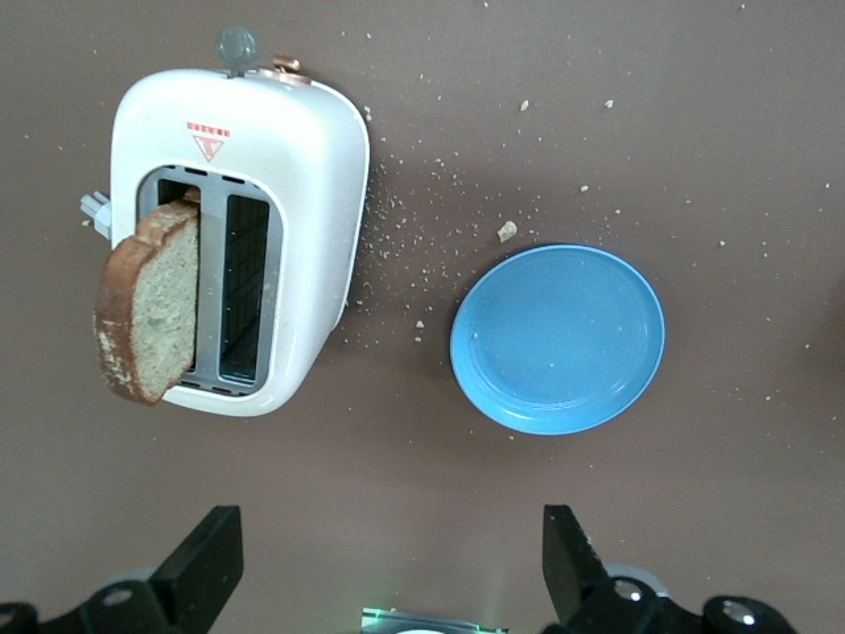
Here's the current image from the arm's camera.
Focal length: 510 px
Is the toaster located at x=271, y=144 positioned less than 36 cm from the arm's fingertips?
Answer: Yep
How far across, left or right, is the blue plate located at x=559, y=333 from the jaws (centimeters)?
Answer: Seen from the wrist camera, the blue plate located at x=559, y=333 is offset from the fingertips by 13.7 cm to the right.
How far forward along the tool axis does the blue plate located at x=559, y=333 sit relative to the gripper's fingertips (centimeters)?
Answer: Counting only the direction the gripper points, the blue plate located at x=559, y=333 is ahead of the jaw tips by 33.2 cm.
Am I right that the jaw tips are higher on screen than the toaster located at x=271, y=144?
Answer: Nope.
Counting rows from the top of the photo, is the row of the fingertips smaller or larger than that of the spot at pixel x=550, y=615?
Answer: The row number is smaller for the fingertips.
